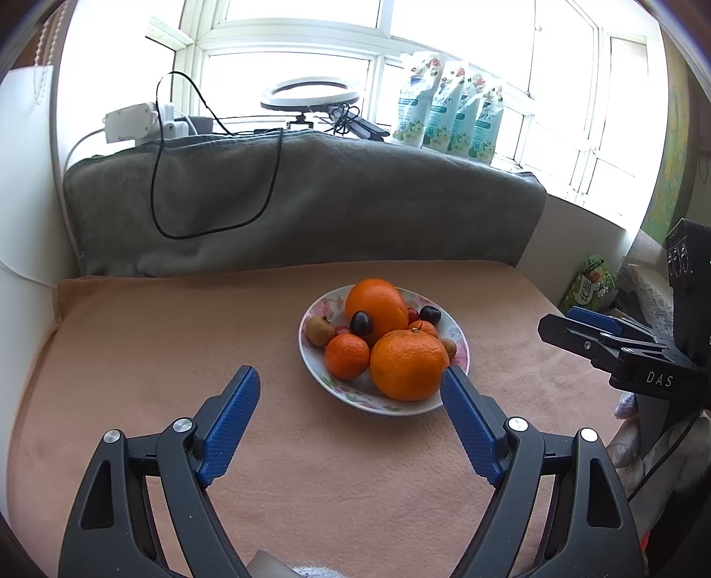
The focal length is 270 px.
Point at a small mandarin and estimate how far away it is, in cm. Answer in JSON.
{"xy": [347, 356], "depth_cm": 22.8}
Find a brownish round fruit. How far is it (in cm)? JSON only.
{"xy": [320, 330], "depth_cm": 25.2}
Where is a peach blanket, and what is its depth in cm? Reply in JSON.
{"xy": [187, 338], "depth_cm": 26.9}
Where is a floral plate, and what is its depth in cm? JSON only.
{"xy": [458, 335], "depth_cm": 28.9}
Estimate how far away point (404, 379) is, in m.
0.207
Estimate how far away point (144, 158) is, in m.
0.238
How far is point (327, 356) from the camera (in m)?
0.240
